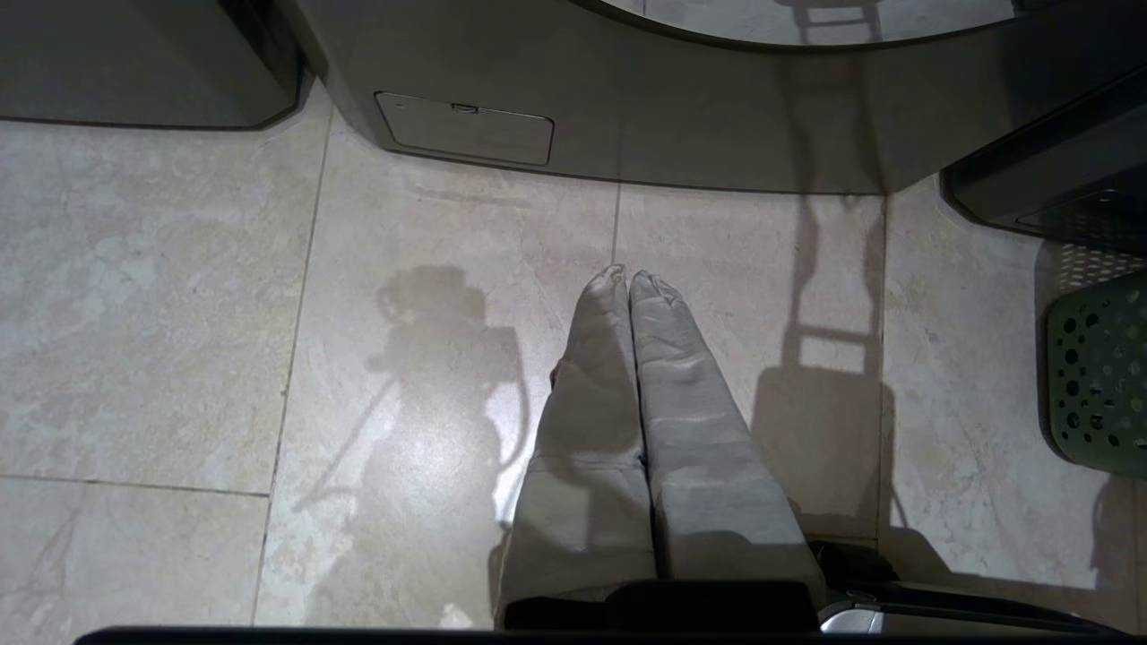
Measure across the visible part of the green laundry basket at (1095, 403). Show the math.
Real size ≈ 20.1 cm
Edges: (1095, 286), (1095, 468)
Size in the image = 468 - 286 = 182 px
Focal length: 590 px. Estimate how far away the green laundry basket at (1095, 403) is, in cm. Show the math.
Depth = focal length × real size / size in the image = 590 × 20.1 / 182 = 65.2 cm
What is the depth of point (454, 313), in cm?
64.9
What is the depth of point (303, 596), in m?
0.60
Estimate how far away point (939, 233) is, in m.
0.72
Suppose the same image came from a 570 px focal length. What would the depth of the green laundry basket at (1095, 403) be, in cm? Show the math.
Depth = focal length × real size / size in the image = 570 × 20.1 / 182 = 63.0 cm
